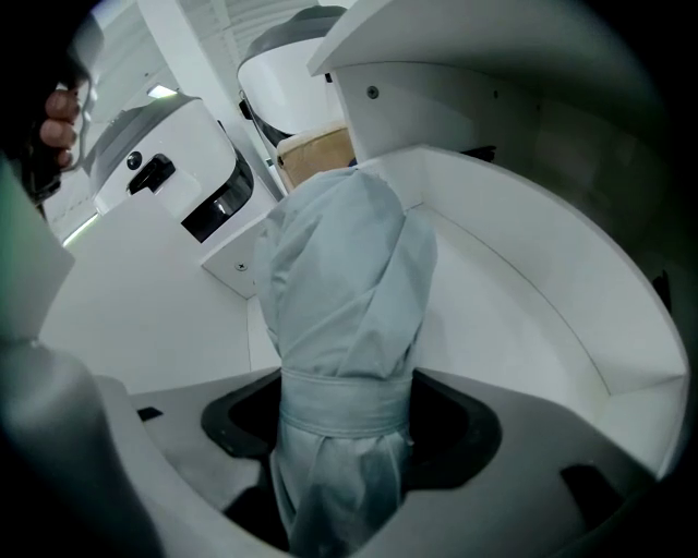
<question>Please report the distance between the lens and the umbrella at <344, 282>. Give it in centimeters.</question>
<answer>7.3</answer>
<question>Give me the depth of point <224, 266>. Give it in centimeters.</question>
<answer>16.5</answer>
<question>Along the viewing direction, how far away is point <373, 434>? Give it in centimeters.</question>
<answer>6.8</answer>
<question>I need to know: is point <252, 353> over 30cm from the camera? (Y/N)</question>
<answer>N</answer>
